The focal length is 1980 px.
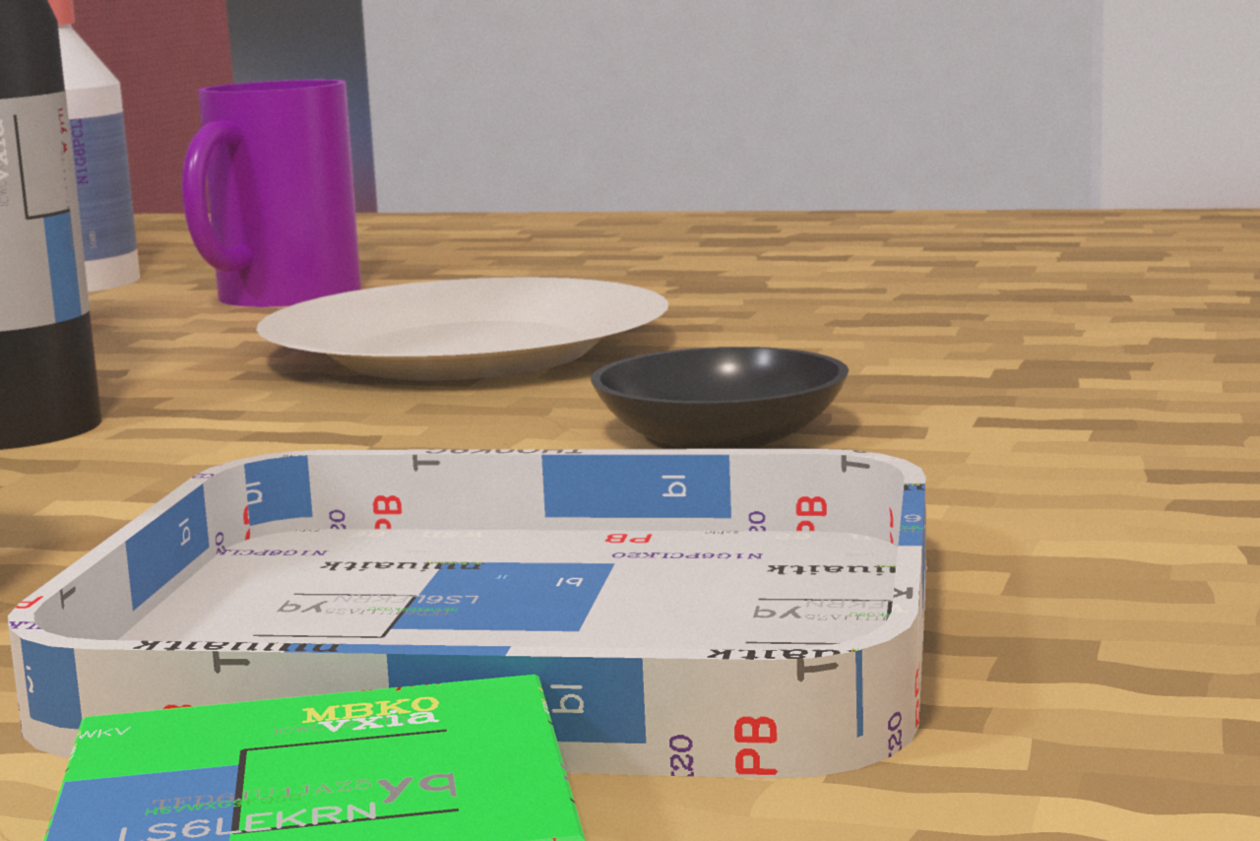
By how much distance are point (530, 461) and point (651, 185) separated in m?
1.409

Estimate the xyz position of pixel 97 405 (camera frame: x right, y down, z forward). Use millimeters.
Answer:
(-185, -5, 690)

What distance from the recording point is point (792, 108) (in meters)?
1.862

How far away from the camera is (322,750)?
349 millimetres

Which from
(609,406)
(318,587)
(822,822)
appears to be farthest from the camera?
(609,406)

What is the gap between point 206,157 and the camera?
86.4 centimetres

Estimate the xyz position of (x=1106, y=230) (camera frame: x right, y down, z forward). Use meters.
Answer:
(0.244, -0.097, 1.013)

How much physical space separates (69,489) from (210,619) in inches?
6.05

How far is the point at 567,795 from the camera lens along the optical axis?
0.326 meters

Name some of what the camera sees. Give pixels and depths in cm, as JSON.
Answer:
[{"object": "mug", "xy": [274, 191], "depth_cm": 89.1}, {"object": "tray", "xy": [518, 585], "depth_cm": 48.9}]

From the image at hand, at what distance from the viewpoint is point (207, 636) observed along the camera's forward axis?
18.22 inches

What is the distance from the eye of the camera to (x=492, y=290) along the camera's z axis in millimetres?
845

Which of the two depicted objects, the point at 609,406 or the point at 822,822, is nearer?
the point at 822,822

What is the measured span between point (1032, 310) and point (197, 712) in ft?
1.709

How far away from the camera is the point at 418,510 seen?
53.9 centimetres

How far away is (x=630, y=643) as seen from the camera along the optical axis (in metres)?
0.446

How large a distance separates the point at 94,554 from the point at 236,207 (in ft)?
1.508

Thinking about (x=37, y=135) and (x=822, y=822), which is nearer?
(x=822, y=822)
